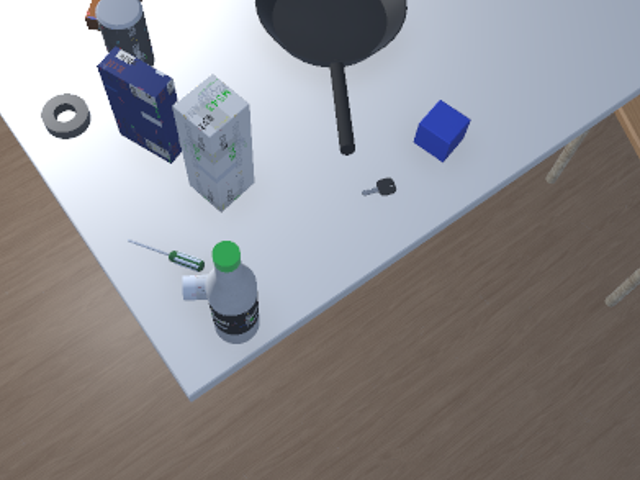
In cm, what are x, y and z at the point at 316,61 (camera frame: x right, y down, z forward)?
(-0.5, -27.0, 117.0)

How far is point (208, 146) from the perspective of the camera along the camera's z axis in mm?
942

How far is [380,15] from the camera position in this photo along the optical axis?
125.7cm

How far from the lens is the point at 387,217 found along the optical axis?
1111 millimetres

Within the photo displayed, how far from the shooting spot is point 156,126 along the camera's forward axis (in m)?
1.049

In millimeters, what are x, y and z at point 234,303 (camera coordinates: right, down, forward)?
(-98, 73, 892)

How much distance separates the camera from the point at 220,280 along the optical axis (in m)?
0.863

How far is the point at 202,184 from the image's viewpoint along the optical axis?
3.509 ft

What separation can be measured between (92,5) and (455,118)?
59.0cm

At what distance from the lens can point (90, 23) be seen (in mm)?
1208

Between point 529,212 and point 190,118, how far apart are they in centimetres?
141.3

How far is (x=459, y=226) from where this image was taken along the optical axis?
210.4 centimetres

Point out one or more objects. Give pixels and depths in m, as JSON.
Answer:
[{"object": "cube", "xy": [441, 130], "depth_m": 1.111}, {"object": "pan", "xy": [331, 13], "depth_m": 1.253}, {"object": "box", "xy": [141, 104], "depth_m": 1.014}]
